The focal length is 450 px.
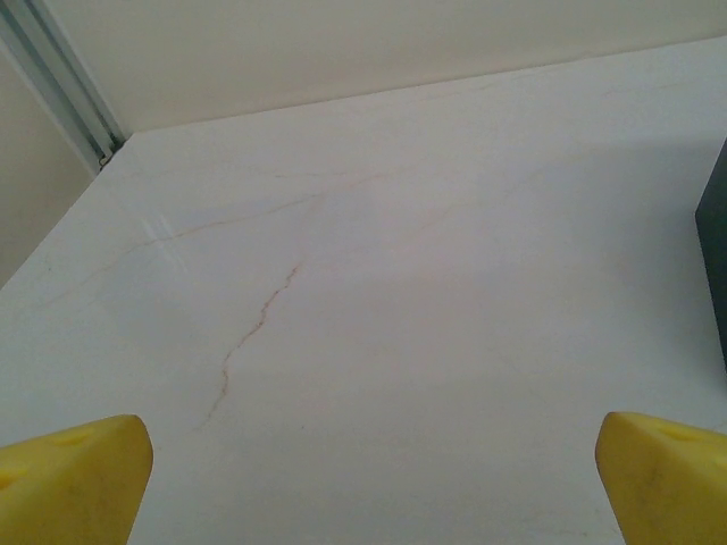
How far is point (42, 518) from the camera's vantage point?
0.066m

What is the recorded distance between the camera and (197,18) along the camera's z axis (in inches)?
15.48

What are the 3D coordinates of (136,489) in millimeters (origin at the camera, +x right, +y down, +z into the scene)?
(-46, 45, 90)

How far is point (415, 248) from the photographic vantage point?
0.250 m

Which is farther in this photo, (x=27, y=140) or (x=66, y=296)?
(x=27, y=140)

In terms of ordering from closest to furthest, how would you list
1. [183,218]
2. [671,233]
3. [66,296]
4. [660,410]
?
[660,410], [671,233], [66,296], [183,218]

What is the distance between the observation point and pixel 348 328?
0.712ft

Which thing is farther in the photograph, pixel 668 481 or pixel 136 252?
pixel 136 252

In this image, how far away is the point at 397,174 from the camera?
0.307 m

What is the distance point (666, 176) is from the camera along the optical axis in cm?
25.3

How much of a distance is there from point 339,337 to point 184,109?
1.153 feet

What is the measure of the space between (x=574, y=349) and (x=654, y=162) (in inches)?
5.94

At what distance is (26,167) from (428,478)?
424 millimetres

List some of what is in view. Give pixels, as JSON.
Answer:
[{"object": "painted tin", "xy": [716, 261]}]

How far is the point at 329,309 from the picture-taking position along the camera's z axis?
22.8 cm

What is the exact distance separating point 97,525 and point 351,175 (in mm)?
267

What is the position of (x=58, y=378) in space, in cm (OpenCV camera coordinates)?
(-15.8, 5.5, 22.9)

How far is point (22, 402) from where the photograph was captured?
222mm
